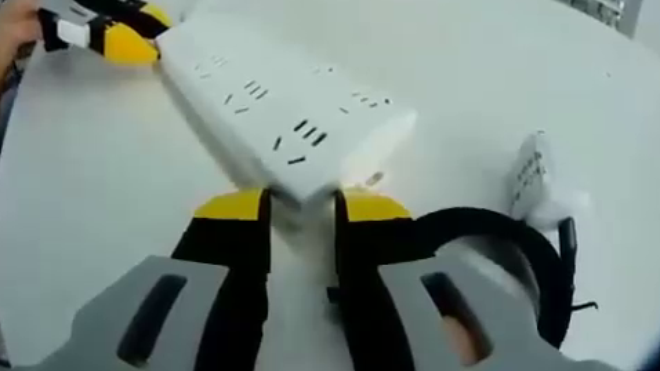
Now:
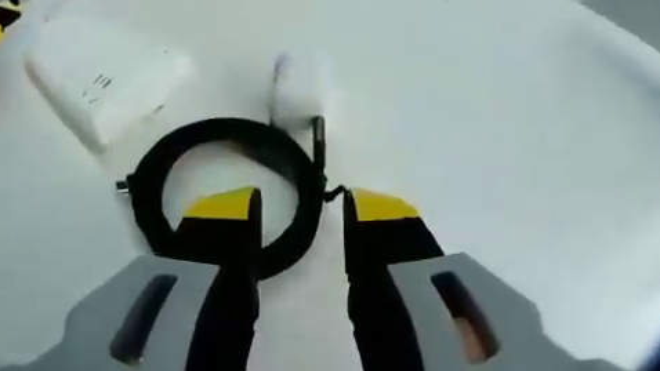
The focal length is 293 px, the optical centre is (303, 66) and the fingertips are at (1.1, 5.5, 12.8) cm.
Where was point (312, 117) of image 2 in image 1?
[564, 219]
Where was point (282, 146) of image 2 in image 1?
[532, 248]
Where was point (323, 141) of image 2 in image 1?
[575, 246]
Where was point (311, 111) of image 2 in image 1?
[567, 213]
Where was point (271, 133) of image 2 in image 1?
[527, 233]
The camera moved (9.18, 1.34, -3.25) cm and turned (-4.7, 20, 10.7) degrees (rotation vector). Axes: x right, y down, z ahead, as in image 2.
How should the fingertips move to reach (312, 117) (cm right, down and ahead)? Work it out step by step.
In image 1: (564, 219)
Lens distortion: too large to triangulate
Depth ≈ 15.4 cm
Right of the camera = (x - centre x) × depth / focal length = (312 - 303) × 15.4 / 293 = 0.5 cm
Down from the camera = (y - centre y) × depth / focal length = (117 - 66) × 15.4 / 293 = 2.7 cm
From the fingertips = (right, down, depth) - fingertips = (0.5, 2.7, 15.4) - (1.1, 5.5, 12.8) = (-0.6, -2.8, 2.6) cm
Would closing now pinch that exact spot? no
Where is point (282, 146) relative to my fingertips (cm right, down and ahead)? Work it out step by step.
In image 1: (532, 248)
Lens distortion: too large to triangulate
Depth ≈ 14.7 cm
Right of the camera ≈ -1.1 cm
Down from the camera ≈ 4.2 cm
From the fingertips = (right, down, depth) - fingertips = (-1.1, 4.2, 14.7) - (1.1, 5.5, 12.8) = (-2.2, -1.3, 1.9) cm
Would closing now pinch that exact spot? no
